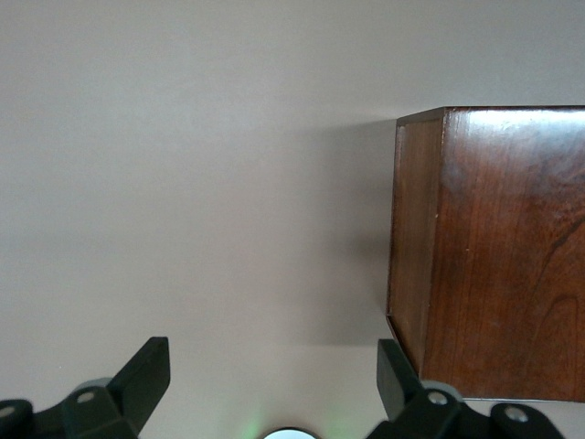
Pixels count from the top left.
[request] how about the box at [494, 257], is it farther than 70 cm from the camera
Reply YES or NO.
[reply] NO.
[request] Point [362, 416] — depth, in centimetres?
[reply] 68.6 cm.
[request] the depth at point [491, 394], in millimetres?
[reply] 426 mm.
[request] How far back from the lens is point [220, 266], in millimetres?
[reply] 632 mm.
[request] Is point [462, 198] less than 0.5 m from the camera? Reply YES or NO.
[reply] YES.
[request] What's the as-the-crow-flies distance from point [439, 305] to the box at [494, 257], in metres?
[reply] 0.080 m.
